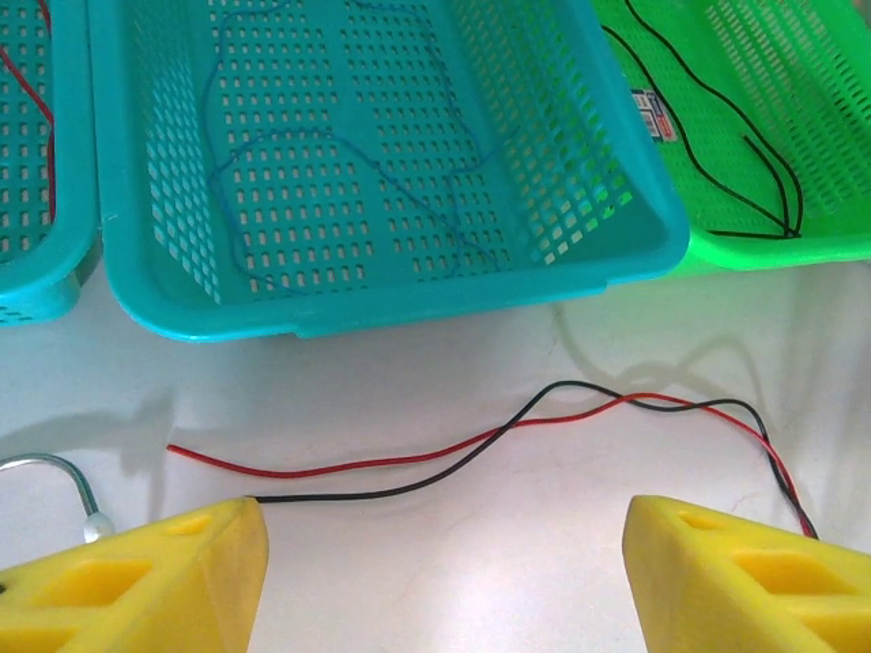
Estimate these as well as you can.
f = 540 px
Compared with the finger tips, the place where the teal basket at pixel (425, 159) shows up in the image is higher.
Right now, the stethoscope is 0.213 meters from the gripper tips.
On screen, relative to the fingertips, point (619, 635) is lower.
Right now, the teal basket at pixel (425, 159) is 0.317 meters from the gripper tips.
